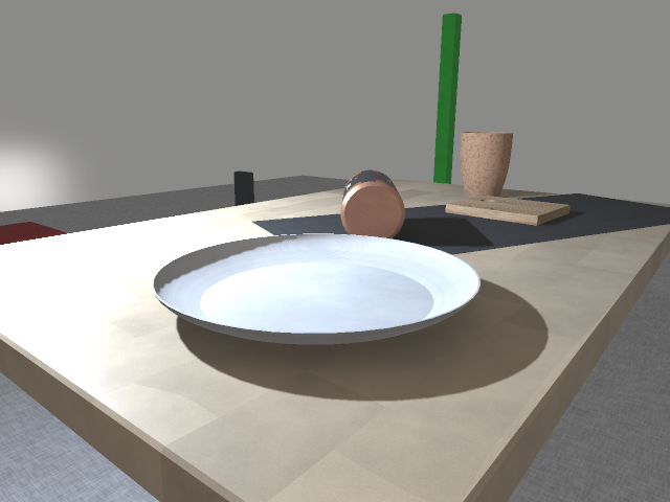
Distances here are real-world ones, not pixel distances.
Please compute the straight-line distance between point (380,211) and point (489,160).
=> Around 37.3 cm
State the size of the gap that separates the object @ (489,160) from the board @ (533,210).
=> Around 4.2 cm
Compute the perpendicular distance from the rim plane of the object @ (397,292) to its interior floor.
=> Around 1.9 cm
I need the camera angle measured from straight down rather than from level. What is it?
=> Around 75°
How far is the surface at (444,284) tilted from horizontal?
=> Around 26°
